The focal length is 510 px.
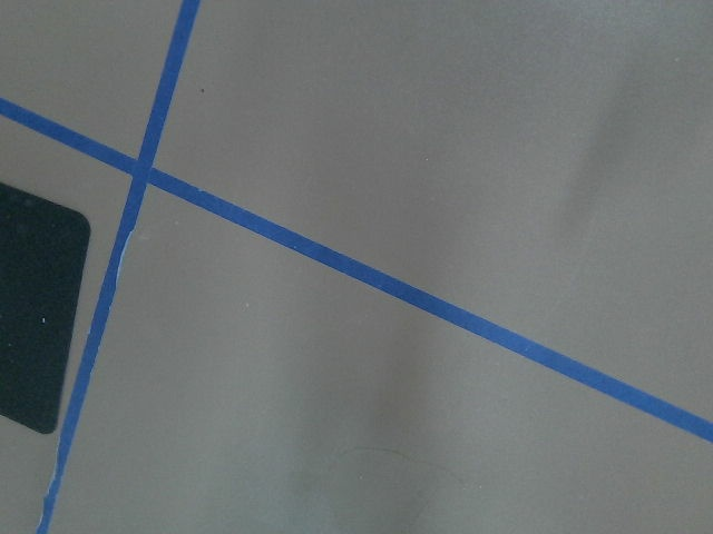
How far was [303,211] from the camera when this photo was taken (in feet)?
0.950

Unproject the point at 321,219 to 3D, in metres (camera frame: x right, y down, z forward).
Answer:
(-0.020, -0.026, 0.288)

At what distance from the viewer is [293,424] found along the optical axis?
1.051 ft

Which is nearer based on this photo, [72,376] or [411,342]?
[411,342]

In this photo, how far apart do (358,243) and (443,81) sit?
0.095m

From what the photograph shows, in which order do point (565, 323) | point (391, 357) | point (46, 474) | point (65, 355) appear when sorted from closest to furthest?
point (565, 323) → point (391, 357) → point (65, 355) → point (46, 474)

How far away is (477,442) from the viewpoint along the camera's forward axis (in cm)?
29.9

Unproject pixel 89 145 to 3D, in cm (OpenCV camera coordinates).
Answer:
(-16.0, -7.2, 30.7)

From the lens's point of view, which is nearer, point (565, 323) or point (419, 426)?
point (565, 323)

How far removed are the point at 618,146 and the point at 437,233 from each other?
3.84 inches

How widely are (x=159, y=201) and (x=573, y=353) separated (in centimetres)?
25.1

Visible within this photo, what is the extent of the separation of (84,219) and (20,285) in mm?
70

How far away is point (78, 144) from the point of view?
30.8cm

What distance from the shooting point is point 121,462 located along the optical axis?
35.4cm

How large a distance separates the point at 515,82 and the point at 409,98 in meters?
0.053

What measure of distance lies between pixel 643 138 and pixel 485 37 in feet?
0.299

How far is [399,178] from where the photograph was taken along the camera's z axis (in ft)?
0.902

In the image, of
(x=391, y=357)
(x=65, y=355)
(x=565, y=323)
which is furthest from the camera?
(x=65, y=355)

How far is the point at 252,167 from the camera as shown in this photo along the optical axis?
11.41 inches

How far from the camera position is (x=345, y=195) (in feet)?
0.928

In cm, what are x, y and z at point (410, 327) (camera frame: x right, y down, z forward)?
(3.0, 3.5, 29.2)

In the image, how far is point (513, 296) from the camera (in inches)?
10.89

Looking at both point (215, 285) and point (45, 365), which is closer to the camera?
point (215, 285)
